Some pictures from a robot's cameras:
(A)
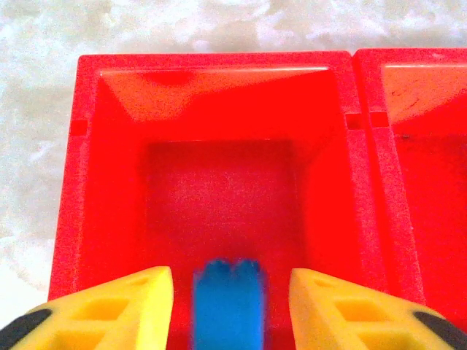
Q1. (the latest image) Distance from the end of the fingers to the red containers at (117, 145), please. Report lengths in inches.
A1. 3.6

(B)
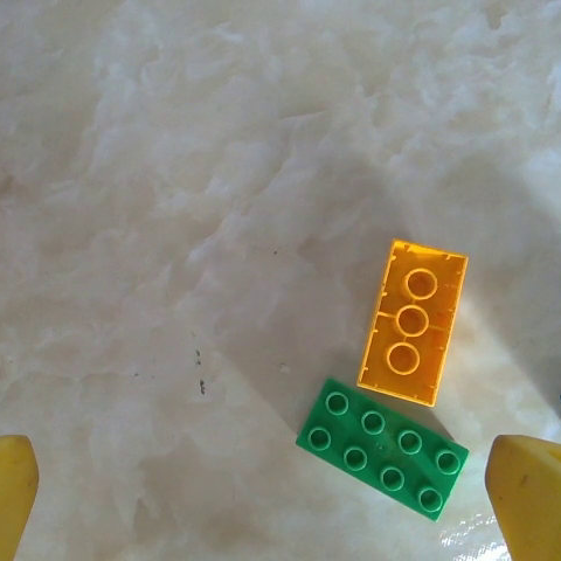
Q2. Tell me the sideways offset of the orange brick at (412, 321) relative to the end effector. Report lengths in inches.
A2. 2.5 to the right

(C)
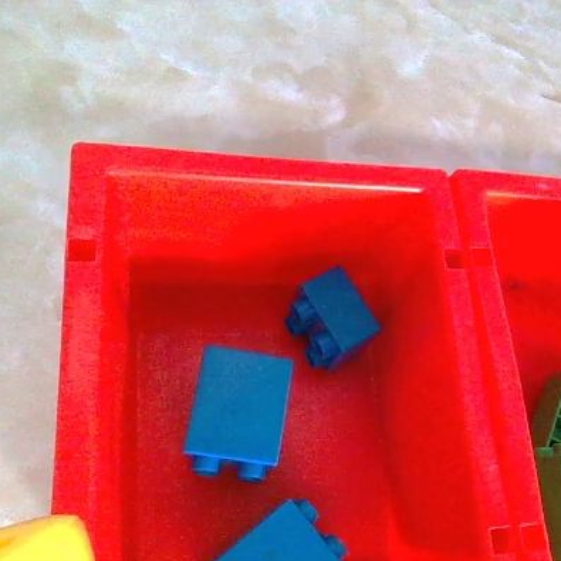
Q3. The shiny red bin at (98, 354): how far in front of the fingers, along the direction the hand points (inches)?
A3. 2.3

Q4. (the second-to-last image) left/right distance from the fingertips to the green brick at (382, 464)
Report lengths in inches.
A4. 1.9 to the right

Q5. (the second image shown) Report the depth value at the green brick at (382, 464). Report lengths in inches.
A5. 7.3

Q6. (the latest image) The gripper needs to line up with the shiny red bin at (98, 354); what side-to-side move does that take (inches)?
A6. 2.8 to the left

